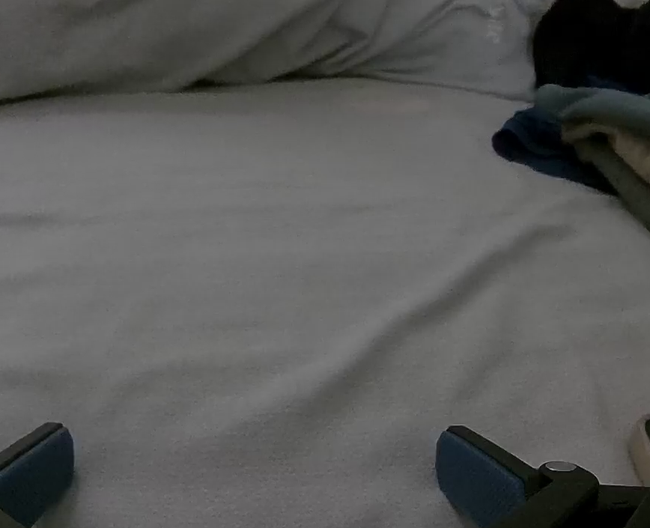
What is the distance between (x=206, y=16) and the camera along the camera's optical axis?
52.4 centimetres

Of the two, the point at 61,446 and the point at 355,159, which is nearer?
the point at 61,446

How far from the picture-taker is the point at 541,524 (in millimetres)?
71

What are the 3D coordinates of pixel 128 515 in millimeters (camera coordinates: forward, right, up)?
(110, -43, -56)

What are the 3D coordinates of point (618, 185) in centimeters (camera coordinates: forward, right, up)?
(30.5, 17.9, 4.9)

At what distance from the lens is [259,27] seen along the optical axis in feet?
1.774

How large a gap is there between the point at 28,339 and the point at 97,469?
6.5 centimetres

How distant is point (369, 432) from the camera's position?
14.1 centimetres

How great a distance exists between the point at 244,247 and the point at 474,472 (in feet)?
0.484

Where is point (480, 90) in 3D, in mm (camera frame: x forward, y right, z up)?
(607, 182, 199)

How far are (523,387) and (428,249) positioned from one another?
0.090 metres

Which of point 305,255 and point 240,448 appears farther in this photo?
point 305,255

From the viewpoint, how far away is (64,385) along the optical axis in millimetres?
146

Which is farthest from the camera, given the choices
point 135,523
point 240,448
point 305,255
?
point 305,255

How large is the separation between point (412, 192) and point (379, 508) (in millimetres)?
202

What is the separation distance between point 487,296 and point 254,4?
45.6cm

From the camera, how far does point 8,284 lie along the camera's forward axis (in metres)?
0.194

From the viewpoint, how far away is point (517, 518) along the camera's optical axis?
0.073 m

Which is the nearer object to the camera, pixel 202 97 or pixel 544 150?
pixel 544 150

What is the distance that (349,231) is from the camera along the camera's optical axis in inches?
9.78

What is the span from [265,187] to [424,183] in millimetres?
90

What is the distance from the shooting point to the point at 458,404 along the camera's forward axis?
15.2cm

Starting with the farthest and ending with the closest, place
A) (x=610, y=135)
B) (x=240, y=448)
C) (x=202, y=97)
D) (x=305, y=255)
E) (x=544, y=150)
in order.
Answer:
(x=202, y=97)
(x=544, y=150)
(x=610, y=135)
(x=305, y=255)
(x=240, y=448)
